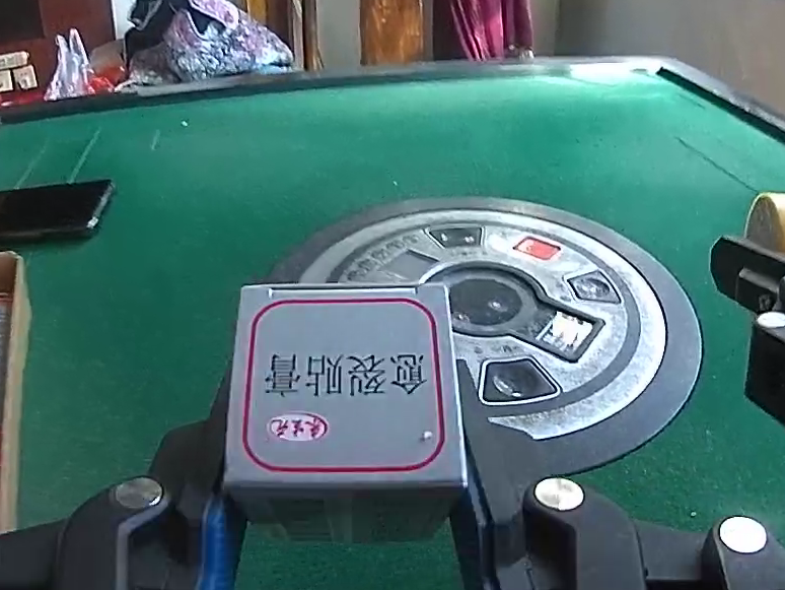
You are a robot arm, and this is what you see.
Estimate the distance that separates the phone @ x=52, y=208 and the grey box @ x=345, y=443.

379 mm

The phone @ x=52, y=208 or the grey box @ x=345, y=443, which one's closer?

The grey box

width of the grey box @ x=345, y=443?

34 mm

